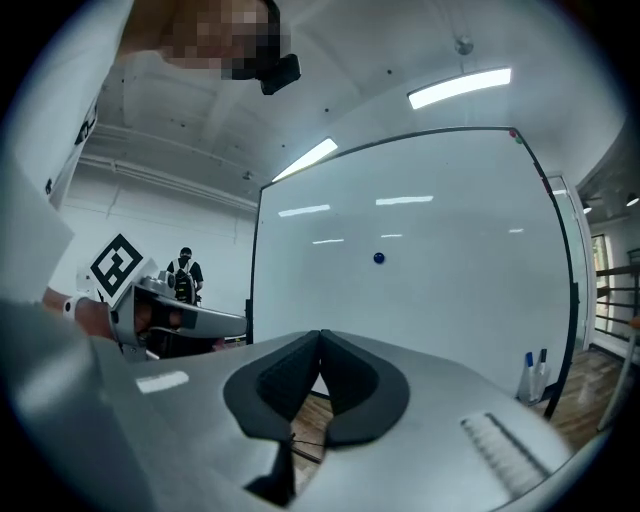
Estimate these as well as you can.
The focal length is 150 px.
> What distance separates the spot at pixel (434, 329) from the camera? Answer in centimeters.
30.3 centimeters.
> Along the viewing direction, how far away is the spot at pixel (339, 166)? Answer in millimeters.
513 millimeters.
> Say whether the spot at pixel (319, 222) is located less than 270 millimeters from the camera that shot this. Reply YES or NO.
NO.
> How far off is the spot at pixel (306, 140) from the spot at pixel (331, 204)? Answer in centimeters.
259.1 centimeters.
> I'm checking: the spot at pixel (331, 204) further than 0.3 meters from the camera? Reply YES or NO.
YES.
